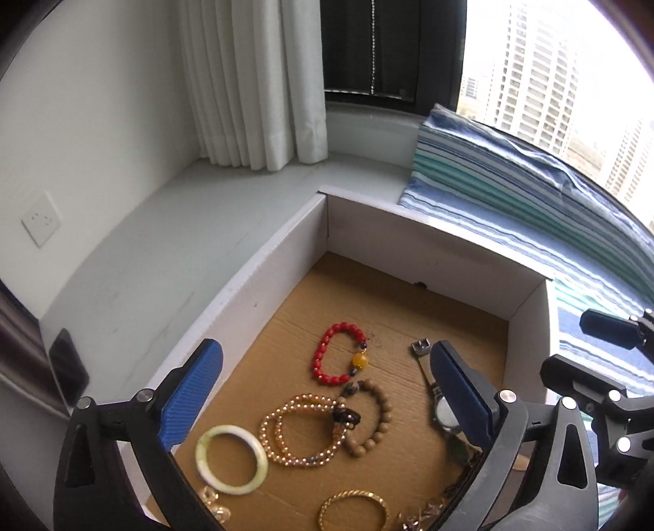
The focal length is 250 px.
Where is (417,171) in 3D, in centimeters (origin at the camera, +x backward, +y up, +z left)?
(-49.7, 21.6, -20.1)

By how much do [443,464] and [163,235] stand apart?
0.586 m

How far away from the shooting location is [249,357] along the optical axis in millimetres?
265

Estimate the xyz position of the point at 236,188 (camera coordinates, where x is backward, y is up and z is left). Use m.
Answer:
(-0.521, 0.181, 0.198)

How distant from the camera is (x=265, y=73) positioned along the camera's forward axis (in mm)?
375

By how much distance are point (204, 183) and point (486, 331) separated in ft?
2.162

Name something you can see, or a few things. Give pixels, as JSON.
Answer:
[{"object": "overexposed window", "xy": [552, 82]}]

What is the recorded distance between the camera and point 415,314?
11.66 inches

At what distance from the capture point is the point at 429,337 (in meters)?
0.275

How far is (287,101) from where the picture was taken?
1.496ft

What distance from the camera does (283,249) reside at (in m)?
0.259

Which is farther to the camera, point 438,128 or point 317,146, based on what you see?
point 317,146

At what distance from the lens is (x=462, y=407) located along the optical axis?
0.073 metres

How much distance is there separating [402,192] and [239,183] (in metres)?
0.362

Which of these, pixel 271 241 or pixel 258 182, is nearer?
pixel 271 241

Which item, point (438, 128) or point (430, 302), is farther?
point (438, 128)

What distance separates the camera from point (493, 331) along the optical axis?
0.273 metres

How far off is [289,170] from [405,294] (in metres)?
0.403
